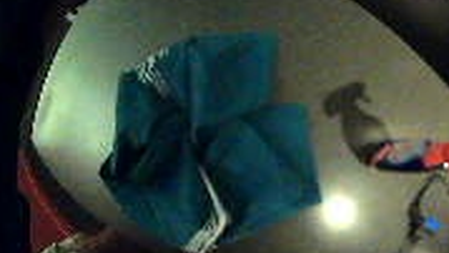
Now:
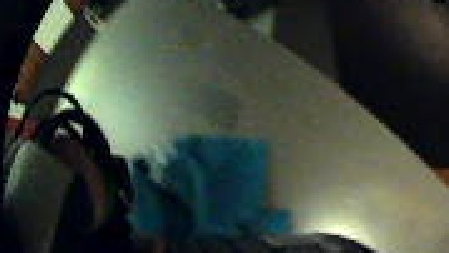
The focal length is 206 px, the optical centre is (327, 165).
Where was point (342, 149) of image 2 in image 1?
[355, 44]
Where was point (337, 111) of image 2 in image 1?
[346, 13]
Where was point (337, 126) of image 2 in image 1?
[347, 25]
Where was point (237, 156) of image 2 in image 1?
[247, 47]
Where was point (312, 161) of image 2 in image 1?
[327, 53]
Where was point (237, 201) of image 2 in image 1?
[249, 91]
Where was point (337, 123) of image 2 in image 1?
[347, 23]
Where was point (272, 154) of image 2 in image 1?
[284, 46]
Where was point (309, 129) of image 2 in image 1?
[321, 25]
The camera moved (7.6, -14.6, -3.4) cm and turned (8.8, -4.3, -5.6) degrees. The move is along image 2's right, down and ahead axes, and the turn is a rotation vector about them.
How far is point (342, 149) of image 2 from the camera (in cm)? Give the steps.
In image 1: (355, 44)
Lens distortion: too large to triangulate
Depth by eye: about 43.3 cm
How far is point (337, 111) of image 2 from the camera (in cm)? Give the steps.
In image 1: (346, 13)
Lens distortion: too large to triangulate
Depth by eye: about 43.8 cm
